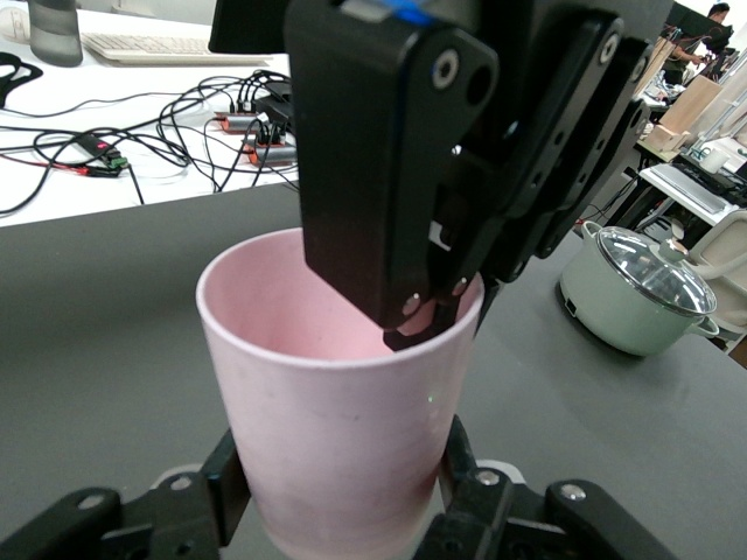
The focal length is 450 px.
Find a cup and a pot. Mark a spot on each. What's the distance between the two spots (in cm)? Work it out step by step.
Cup: at (341, 419), depth ≈ 8.9 cm
Pot: at (628, 286), depth ≈ 78.5 cm
Offset across the image ≈ 44.6 cm
Depth offset = 78.5 − 8.9 = 69.6 cm
Distance = √(offset across the image² + depth offset²) = √(44.6² + 69.6²) = 82.7 cm
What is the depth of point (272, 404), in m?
0.091
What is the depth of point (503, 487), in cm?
10.9
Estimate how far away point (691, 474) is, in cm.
69.8
